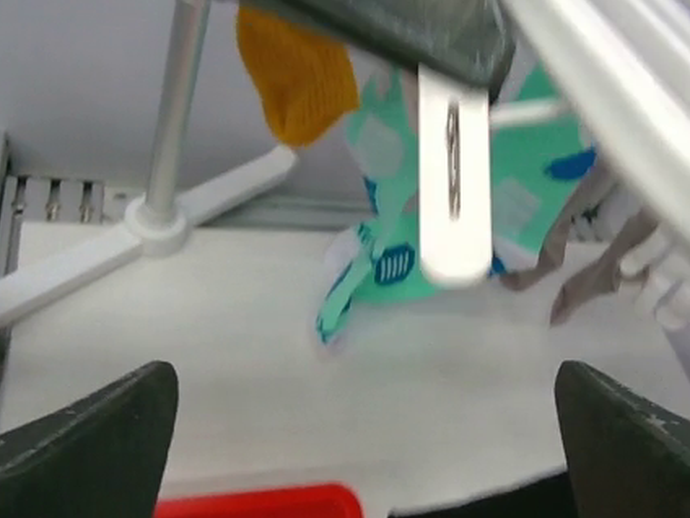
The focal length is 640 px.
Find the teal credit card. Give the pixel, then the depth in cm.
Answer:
This photo doesn't show any teal credit card.
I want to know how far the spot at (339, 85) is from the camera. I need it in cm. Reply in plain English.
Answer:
From the lens, the spot at (339, 85) is about 30.4cm away.
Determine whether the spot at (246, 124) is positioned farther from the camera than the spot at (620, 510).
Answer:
yes
